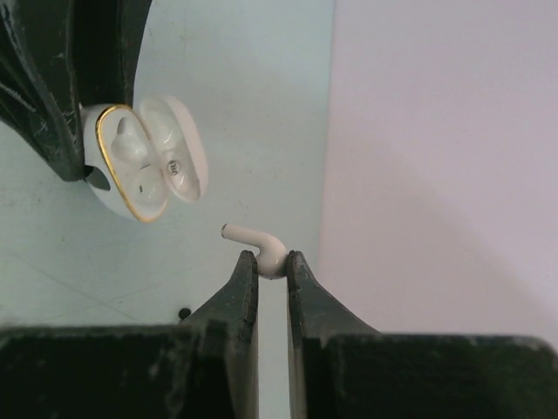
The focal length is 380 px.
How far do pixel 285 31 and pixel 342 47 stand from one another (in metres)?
0.177

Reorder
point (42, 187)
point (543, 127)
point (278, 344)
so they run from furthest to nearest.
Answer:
point (278, 344) > point (543, 127) > point (42, 187)

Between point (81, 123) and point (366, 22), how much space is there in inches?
28.29

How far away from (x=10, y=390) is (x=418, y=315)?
0.749 meters

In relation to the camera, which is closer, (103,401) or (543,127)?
(103,401)

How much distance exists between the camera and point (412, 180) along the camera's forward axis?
698 millimetres

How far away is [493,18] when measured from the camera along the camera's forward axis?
0.616m

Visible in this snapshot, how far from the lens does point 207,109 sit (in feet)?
1.639

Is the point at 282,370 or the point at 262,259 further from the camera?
the point at 282,370

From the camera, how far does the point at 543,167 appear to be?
58.8cm

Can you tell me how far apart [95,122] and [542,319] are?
27.46 inches

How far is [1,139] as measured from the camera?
0.305m

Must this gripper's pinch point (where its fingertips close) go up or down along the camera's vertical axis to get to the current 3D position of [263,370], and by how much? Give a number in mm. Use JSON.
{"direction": "down", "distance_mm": 273}

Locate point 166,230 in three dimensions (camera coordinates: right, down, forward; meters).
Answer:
(-0.138, 0.025, 0.462)

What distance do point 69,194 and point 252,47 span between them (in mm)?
349

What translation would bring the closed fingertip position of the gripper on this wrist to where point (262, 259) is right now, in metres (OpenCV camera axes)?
(-0.004, 0.001, -0.009)

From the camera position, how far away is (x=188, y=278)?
0.500 m

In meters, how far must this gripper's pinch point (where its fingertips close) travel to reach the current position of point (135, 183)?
0.065

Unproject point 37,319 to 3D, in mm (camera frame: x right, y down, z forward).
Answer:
(-224, 102, 342)

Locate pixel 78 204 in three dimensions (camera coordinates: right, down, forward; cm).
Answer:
(-19.7, -0.5, 36.6)

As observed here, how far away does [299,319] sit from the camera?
0.080 m

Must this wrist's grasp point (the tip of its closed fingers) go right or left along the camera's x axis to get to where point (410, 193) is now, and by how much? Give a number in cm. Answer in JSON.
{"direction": "right", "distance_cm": 24.6}

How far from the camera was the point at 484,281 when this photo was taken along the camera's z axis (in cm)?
63.9

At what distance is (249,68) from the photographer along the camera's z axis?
22.28 inches

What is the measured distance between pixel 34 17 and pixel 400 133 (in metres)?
0.682

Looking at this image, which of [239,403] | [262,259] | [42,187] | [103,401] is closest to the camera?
[103,401]

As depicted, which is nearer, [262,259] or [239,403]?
[239,403]
